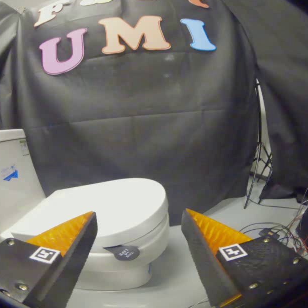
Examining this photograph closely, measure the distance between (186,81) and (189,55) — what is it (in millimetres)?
192

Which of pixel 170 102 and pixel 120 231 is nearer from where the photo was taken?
pixel 120 231

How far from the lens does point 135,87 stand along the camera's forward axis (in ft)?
2.327

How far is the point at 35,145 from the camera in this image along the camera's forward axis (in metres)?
0.688

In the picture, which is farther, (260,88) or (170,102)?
(260,88)

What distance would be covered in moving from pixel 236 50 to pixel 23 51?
4.370 ft

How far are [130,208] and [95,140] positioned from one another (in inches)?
20.04

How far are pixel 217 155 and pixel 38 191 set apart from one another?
32.92 inches

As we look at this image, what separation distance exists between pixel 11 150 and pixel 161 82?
0.708 metres

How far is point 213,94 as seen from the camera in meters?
0.729

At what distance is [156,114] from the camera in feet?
2.419

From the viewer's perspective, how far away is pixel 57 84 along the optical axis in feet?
2.198

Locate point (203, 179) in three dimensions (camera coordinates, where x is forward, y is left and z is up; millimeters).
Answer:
(832, -260, -154)

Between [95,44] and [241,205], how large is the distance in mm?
1395

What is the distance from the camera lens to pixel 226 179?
88.3 centimetres

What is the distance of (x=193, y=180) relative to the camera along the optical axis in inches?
32.50

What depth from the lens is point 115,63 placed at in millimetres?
673

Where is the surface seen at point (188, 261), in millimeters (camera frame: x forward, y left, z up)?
(518, -151, -498)

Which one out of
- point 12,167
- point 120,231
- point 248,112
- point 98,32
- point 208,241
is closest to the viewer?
point 208,241

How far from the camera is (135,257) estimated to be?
0.211m

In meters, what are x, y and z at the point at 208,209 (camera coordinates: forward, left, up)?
(0.895, -0.329, -0.382)

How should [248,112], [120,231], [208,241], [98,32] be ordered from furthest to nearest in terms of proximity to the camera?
[248,112] > [98,32] > [120,231] > [208,241]

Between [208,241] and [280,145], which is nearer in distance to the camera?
[208,241]
